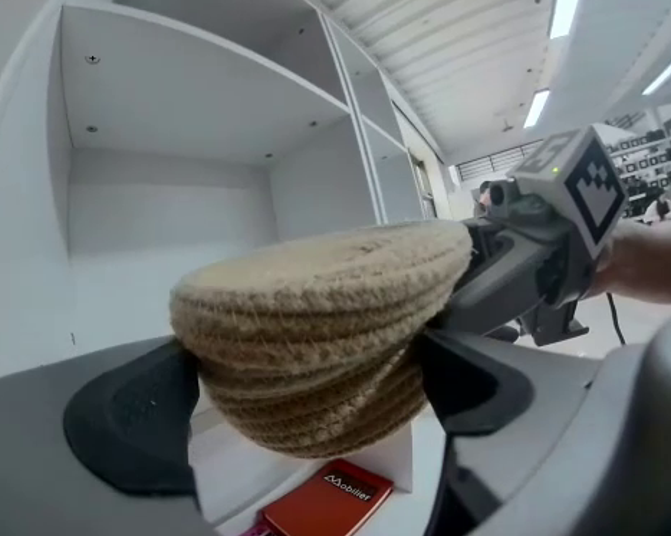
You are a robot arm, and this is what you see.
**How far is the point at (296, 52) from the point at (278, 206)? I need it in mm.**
Estimated: 363 millimetres.

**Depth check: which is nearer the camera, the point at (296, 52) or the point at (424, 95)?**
Going with the point at (296, 52).

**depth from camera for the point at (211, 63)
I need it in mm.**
It's roughly 144 millimetres from the lens.

